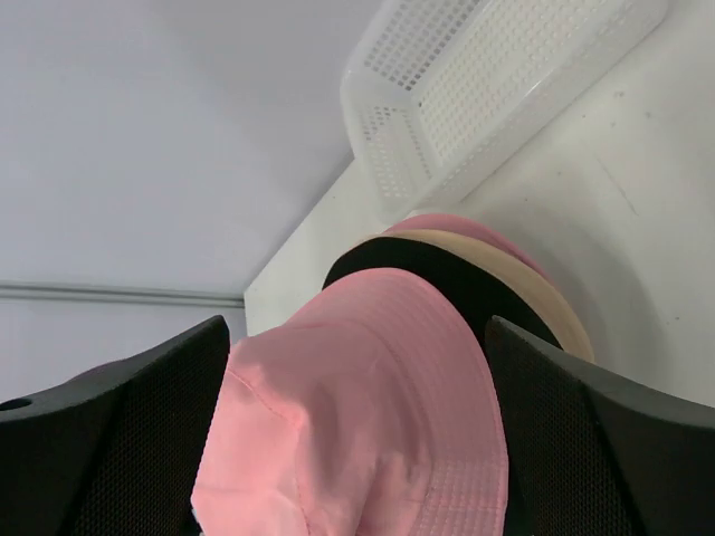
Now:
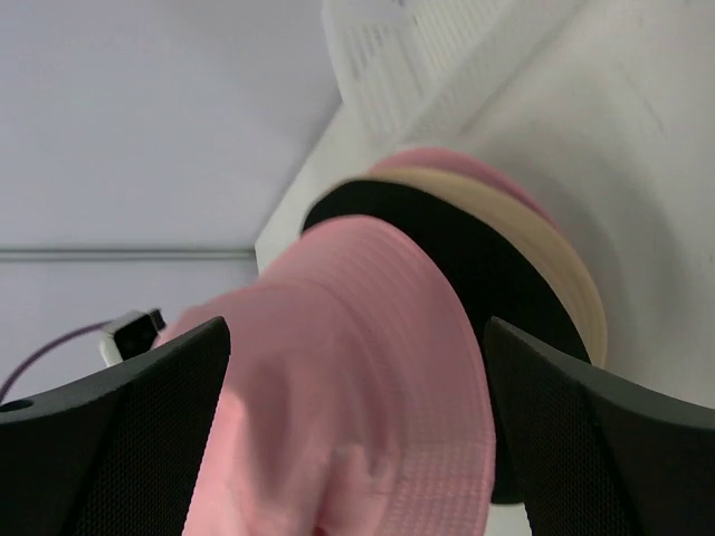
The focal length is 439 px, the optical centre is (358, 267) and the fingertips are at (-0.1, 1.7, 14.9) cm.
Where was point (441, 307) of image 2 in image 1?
[461, 344]
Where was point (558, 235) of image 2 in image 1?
[555, 291]
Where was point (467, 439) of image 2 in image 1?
[485, 459]
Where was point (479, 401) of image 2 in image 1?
[495, 428]
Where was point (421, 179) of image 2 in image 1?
[438, 239]
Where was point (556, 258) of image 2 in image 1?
[556, 310]
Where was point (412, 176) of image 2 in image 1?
[430, 236]
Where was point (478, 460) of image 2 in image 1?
[494, 479]
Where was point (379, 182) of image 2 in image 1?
[401, 239]
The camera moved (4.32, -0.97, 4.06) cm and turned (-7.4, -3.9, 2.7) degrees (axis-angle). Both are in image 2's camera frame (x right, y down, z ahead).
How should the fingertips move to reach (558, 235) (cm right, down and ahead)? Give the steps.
Match in image 1: (555, 291)
Lens distortion: small
Corrected for the turn = (555, 291) rotated by (7.4, 3.9, -2.7) degrees = (592, 224)
Disparity in x = 592 - 558 = 34 px
Pixels from centre = 592 - 358 = 234 px
Depth = (focal length * move right - pixels from centre * move ahead) / disparity = (439 * 4.32 - 234 * 4.06) / 34 = (1896.48 - 950.04) / 34 = 946.44 / 34 = 27.8 cm
Right of the camera = (x - centre x) * depth / focal length = (558 - 358) * 27.8 / 439 = 12.7 cm
Down from the camera = (y - centre y) * depth / focal length = (235 - 267) * 27.8 / 439 = -2.0 cm
Offset = (right, down, depth) - fingertips = (12.7, -2.0, 27.8) - (-0.1, 1.7, 14.9) = (12.8, -3.7, 12.9) cm
Between the fingers? no
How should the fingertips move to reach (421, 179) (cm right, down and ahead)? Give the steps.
Match in image 1: (438, 239)
Lens distortion: small
Corrected for the turn = (438, 239) rotated by (7.4, 3.9, -2.7) degrees = (468, 176)
Disparity in x = 468 - 421 = 47 px
Pixels from centre = 468 - 358 = 110 px
Depth = (focal length * move right - pixels from centre * move ahead) / disparity = (439 * 4.32 - 110 * 4.06) / 47 = (1896.48 - 446.6) / 47 = 1449.88 / 47 = 30.8 cm
Right of the camera = (x - centre x) * depth / focal length = (421 - 358) * 30.8 / 439 = 4.4 cm
Down from the camera = (y - centre y) * depth / focal length = (179 - 267) * 30.8 / 439 = -6.2 cm
Offset = (right, down, depth) - fingertips = (4.4, -6.2, 30.8) - (-0.1, 1.7, 14.9) = (4.5, -7.9, 15.9) cm
Between the fingers? no
